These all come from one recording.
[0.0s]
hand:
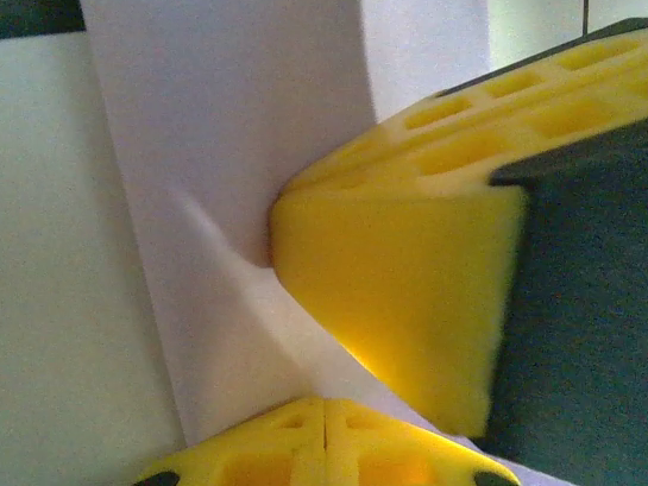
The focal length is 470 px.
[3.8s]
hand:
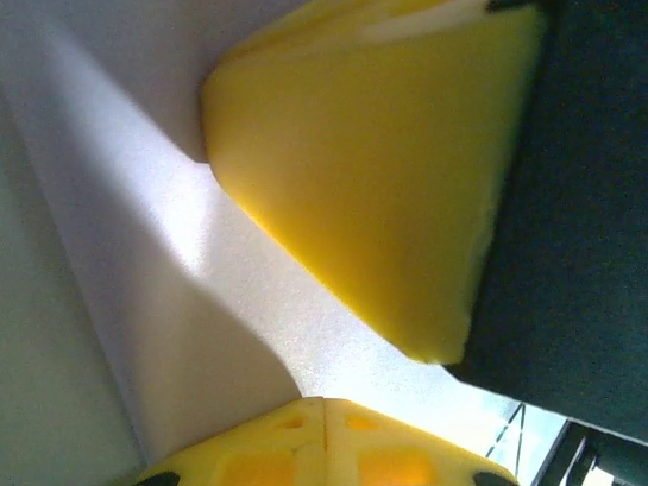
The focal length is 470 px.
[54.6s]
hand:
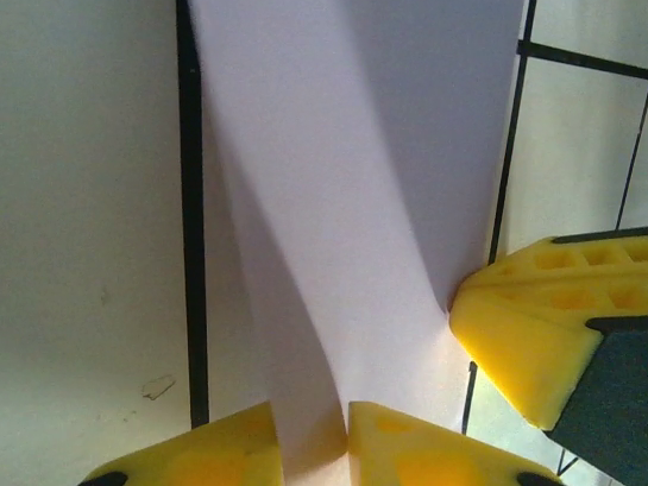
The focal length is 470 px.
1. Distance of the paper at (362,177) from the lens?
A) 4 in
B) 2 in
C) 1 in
A
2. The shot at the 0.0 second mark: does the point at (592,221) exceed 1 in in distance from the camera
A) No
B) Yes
B
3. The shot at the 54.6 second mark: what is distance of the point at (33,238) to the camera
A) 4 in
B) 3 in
B
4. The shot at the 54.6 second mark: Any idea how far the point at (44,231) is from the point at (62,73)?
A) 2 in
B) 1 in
B
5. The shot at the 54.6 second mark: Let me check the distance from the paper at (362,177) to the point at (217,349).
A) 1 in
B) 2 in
B
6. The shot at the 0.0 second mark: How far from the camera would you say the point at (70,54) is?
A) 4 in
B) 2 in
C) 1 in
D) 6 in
B
